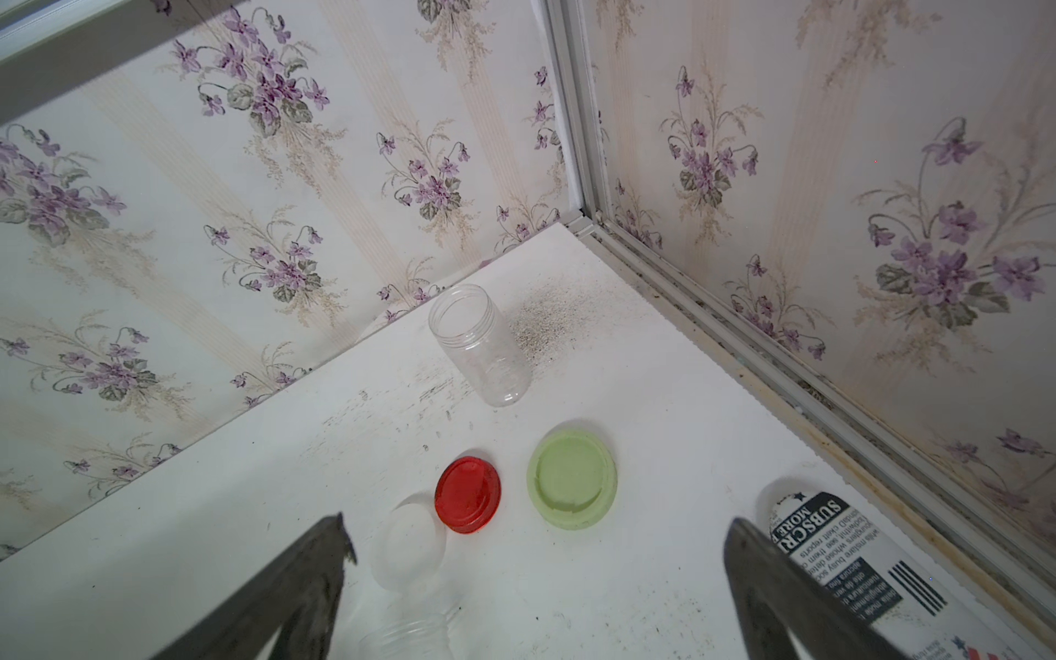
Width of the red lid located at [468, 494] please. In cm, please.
Probably around 6.5cm.
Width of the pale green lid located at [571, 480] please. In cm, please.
Probably around 8.1cm.
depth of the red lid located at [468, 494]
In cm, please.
The red lid located at [468, 494] sits about 34.5cm away.
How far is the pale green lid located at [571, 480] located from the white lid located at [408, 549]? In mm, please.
They're about 159mm apart.
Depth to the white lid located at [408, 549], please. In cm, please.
I'd estimate 33.7cm.
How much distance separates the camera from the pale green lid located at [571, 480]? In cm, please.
Its depth is about 33.2cm.
